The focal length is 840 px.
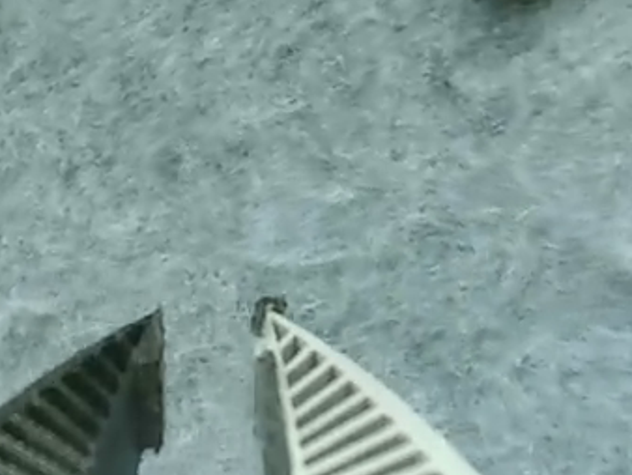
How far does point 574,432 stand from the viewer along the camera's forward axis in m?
0.199

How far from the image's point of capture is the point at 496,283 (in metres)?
0.202

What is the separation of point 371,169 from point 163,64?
59mm

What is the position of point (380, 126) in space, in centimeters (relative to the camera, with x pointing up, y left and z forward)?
(2.7, -1.5, 20.6)

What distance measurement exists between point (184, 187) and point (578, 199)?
0.303 ft

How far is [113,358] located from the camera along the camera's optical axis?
0.110 meters

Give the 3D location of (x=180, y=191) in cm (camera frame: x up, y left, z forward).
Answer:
(1.2, 3.4, 21.0)

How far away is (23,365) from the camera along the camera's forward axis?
0.212 m

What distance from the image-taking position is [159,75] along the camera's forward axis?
0.212m

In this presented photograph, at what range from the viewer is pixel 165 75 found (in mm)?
212

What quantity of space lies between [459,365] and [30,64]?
0.435ft

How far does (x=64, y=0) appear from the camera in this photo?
21.6 cm

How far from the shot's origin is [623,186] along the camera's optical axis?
200 millimetres

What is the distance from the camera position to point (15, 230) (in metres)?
0.214

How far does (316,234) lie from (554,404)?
0.065m

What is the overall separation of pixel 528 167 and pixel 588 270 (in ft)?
0.087

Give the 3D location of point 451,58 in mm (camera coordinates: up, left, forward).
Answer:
(43, -32, 206)

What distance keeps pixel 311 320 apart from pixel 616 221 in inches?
2.83
